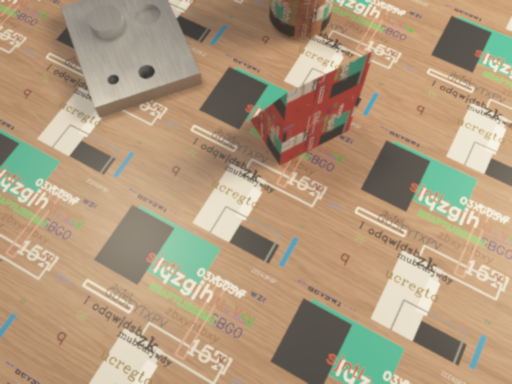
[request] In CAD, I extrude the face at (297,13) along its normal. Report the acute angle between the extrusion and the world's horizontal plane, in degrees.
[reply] 0°
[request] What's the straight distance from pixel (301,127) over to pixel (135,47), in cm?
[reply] 22 cm
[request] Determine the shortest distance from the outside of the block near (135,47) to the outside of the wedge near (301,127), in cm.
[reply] 7 cm
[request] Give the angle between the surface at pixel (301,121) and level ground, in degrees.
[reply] 90°
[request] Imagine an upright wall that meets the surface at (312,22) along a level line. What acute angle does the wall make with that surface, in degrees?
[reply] 0°
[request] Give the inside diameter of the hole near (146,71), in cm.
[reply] 2 cm
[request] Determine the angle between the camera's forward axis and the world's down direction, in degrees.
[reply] 24°
